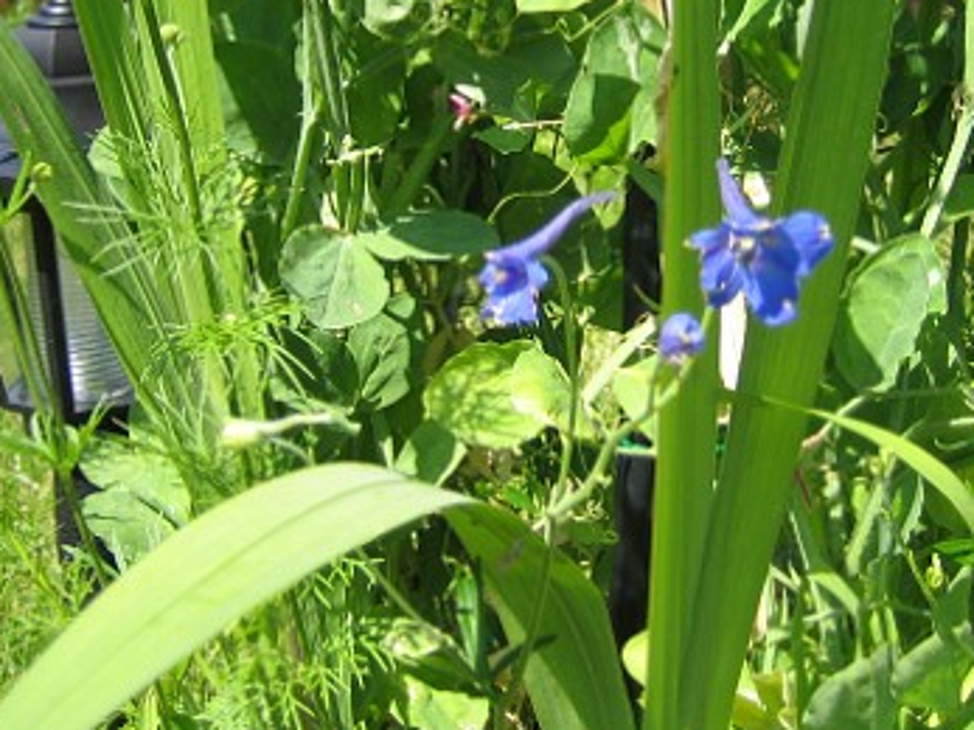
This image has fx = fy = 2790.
distance from camera to the blue flower at column 759, row 254? Answer: 629 mm
Say the depth of the spot at column 178, row 394. Answer: 806 mm
Give the depth of the spot at column 832, row 9 relative to the camera. Answer: 684 mm
Guess how far the spot at column 618, row 74 is from the lens. Answer: 749 mm
